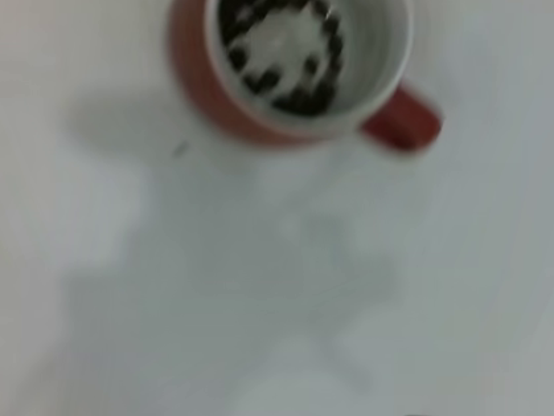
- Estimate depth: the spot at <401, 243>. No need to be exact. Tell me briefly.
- The spot at <401, 243> is at a depth of 16 inches.
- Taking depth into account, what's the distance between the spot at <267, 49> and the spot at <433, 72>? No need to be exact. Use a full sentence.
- The actual distance between the spot at <267, 49> and the spot at <433, 72> is close to 4 inches.
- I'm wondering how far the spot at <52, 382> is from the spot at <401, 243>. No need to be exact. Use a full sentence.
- Measured in 3D, the distance from the spot at <401, 243> to the spot at <52, 382> is 7 inches.
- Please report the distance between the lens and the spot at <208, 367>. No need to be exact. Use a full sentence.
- The camera sees the spot at <208, 367> at a depth of 15 inches.
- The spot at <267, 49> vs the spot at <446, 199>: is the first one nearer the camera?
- yes
